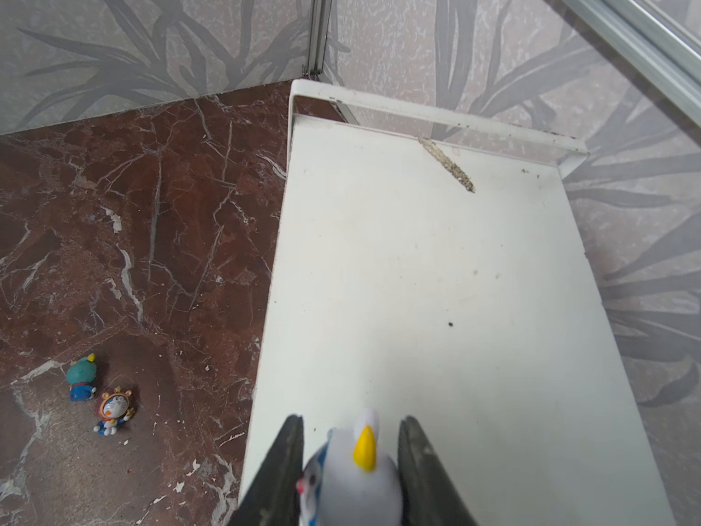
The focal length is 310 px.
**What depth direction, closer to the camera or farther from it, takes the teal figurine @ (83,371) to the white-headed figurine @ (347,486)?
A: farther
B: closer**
B

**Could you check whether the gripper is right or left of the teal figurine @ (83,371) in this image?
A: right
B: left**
A

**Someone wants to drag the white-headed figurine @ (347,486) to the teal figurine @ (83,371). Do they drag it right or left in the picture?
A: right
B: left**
B

